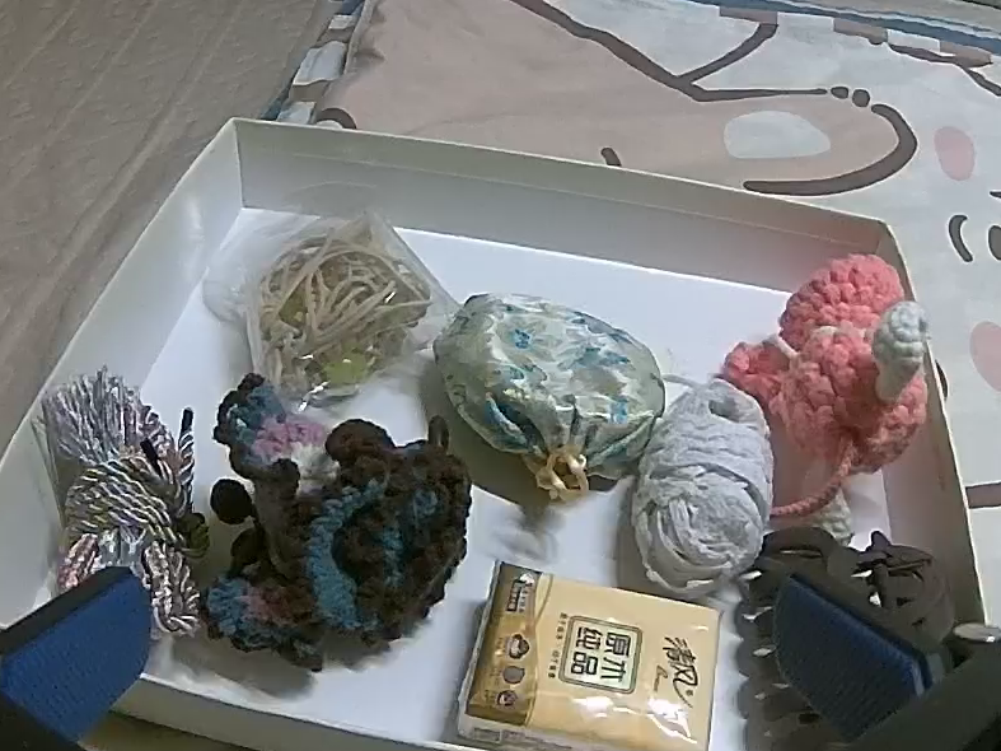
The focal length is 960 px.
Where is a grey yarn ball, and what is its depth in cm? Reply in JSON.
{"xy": [701, 500], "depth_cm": 29.9}
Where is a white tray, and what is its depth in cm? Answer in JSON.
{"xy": [539, 183], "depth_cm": 43.0}
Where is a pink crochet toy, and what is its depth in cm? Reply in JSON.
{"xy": [841, 376], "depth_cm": 31.4}
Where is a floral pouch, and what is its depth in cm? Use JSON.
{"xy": [545, 387], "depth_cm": 34.0}
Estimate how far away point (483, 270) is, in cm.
43.9
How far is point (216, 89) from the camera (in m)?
0.579
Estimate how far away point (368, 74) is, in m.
0.519
